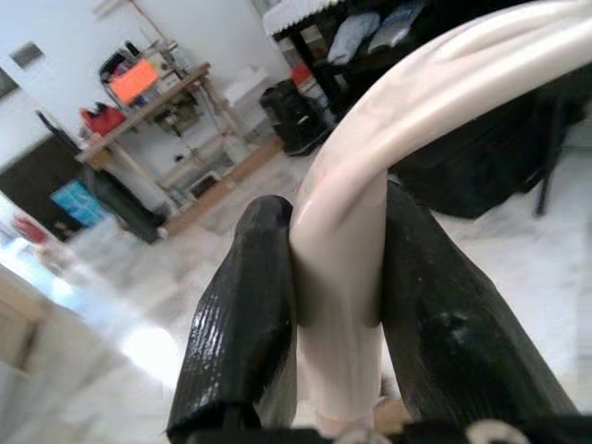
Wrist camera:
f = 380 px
Find out if the spot at (591, 249) is farther than 530 millimeters from the camera
Answer:
Yep
In this picture, how far from the camera is the spot at (368, 260), in mm?
Answer:
71 millimeters
How far back from the lens is the spot at (369, 283), in mm?
Answer:
75 millimeters
What's the depth of the spot at (559, 310) in this frame, in mm?
Answer:
795 millimeters
Which is closest to the camera between the spot at (540, 263) and the spot at (327, 329)?
Answer:
The spot at (327, 329)
How far apart, point to point, are the spot at (591, 249) and the spot at (327, 329), in mm?
Answer:
1001 millimeters
i need the depth for the spot at (339, 400)
Measure in mm.
Answer:
99 millimeters
